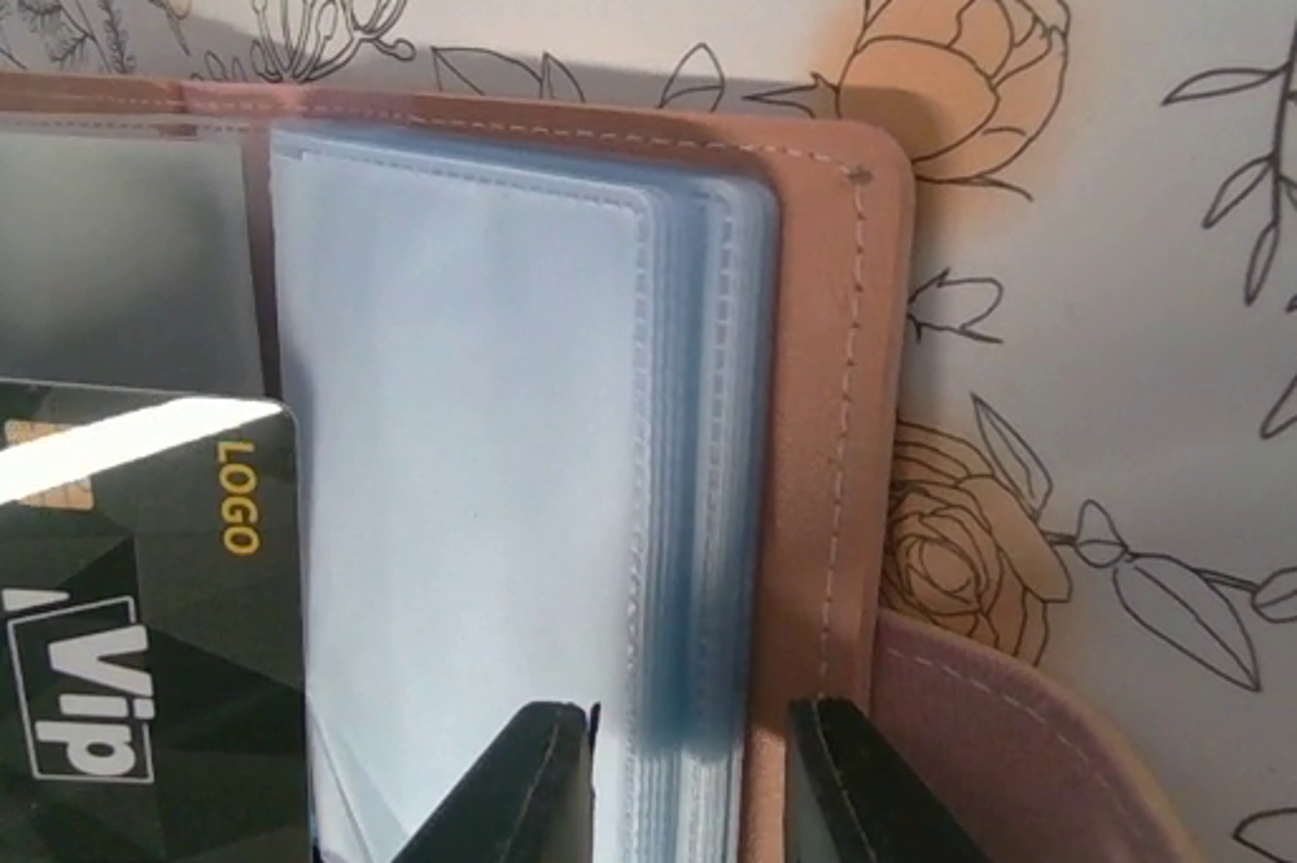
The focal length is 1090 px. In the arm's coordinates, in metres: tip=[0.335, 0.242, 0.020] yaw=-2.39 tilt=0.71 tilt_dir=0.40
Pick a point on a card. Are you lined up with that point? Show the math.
Card: pixel (49, 521)
Where the gripper would land if lowered straight down: (720, 746)
Offset right in the picture ≈ -0.080 m
Offset up in the picture ≈ 0.010 m
Picture right, in the arm's axes = (cos(yaw), sin(yaw)) = (cos(-2.39), sin(-2.39)) = (-0.731, -0.683)
Picture up, in the arm's axes = (-sin(yaw), cos(yaw)) = (0.683, -0.731)
Move = offset right × picture right + offset up × picture up = -0.080 × (-0.731, -0.683) + 0.010 × (0.683, -0.731) = (0.065, 0.047) m
Goal = tip + move = (0.335, 0.242) + (0.065, 0.047) = (0.400, 0.289) m
Length of the move = √(0.065² + 0.047²) = 0.080 m
Lined up (within 0.02 m)? 0.080 ≥ 0.02, so no
